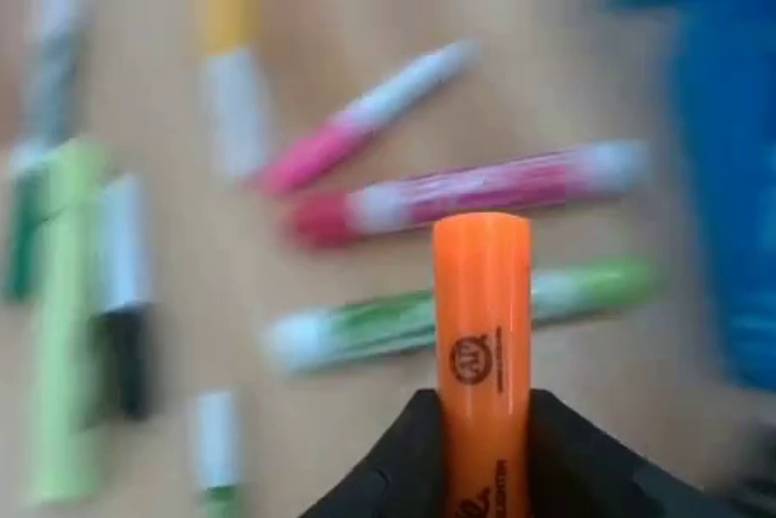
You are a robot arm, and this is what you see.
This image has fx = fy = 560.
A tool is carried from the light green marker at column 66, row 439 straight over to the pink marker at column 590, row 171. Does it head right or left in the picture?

right

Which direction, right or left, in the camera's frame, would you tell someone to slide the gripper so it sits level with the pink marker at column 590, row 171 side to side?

right

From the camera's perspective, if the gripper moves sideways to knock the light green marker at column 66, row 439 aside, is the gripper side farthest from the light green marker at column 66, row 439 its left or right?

right

